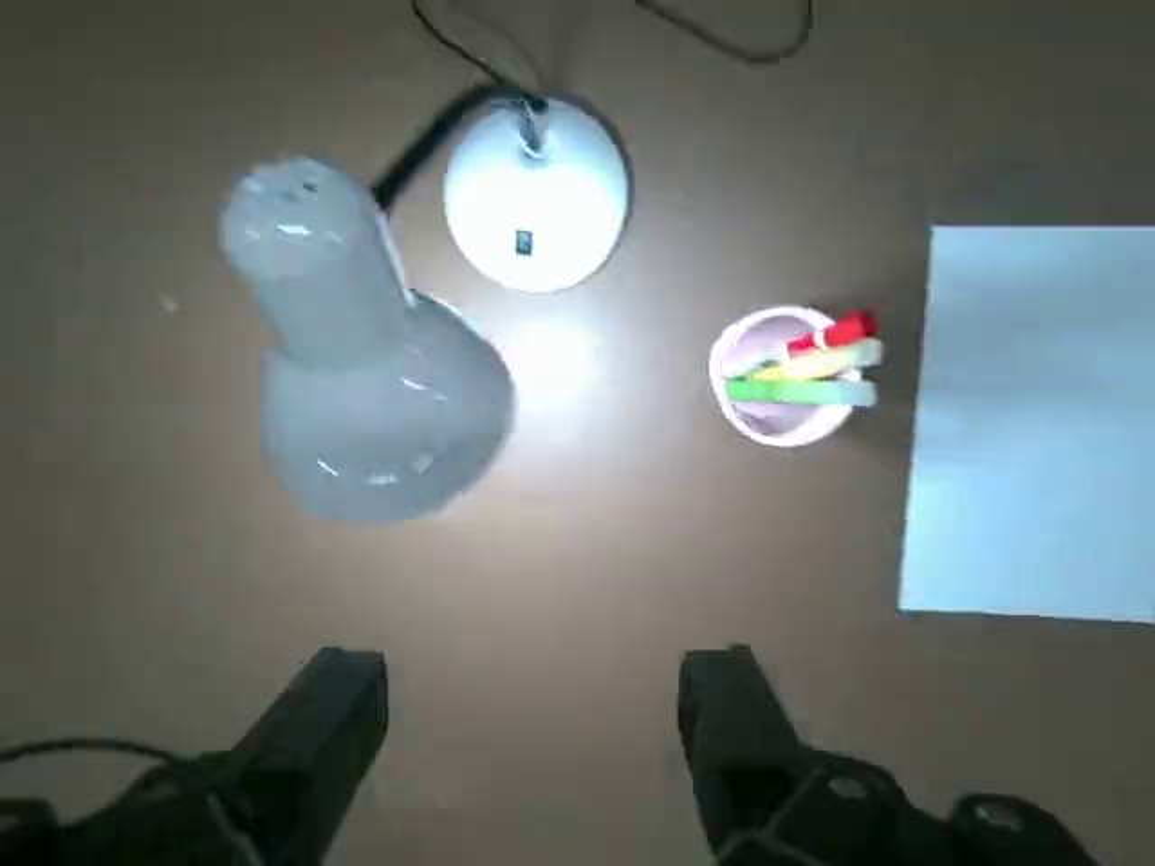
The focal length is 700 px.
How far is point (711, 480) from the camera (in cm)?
55.4
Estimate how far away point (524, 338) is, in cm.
55.0
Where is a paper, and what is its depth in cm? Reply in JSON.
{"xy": [1033, 473], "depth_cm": 52.8}
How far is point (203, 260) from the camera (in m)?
0.56
